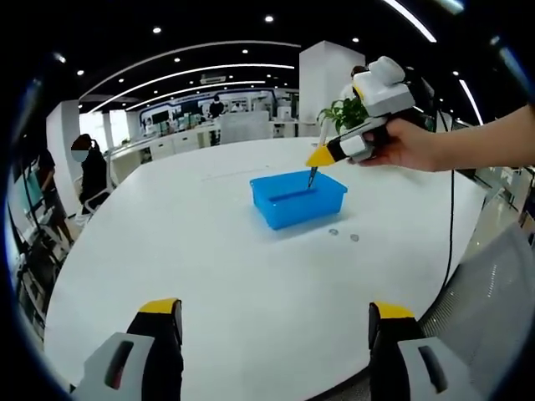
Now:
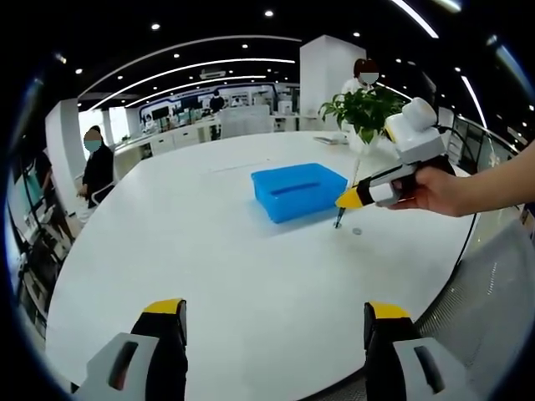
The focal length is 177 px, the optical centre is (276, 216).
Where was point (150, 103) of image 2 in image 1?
[150, 106]
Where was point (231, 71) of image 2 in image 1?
[231, 76]
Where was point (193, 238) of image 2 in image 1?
[192, 243]
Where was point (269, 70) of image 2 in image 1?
[269, 76]
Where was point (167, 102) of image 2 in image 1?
[167, 106]
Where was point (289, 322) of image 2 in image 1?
[287, 327]
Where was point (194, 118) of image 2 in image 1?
[193, 123]
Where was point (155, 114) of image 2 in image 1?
[156, 118]
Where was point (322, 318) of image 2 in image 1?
[319, 323]
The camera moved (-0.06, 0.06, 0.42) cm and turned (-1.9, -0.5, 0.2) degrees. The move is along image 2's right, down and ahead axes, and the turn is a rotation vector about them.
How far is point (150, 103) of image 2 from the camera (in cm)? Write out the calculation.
In image 1: (150, 106)
Lens distortion: too large to triangulate
Estimated depth ≈ 353.3 cm
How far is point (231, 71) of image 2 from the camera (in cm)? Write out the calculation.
In image 1: (231, 76)
Lens distortion: too large to triangulate
Estimated depth ≈ 359.1 cm
